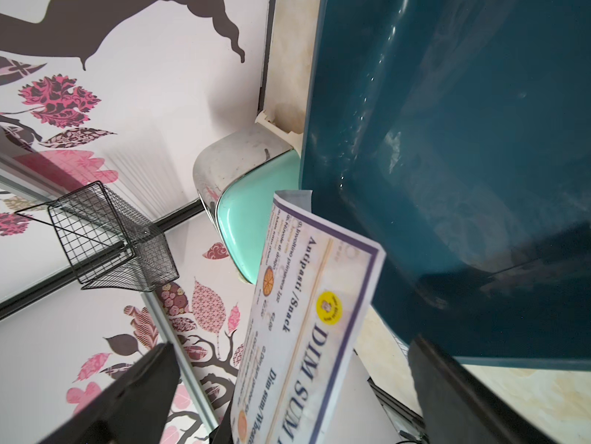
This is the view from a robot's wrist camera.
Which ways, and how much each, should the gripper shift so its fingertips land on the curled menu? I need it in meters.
Right: 0.011m, then up: 0.018m, then forward: 0.029m
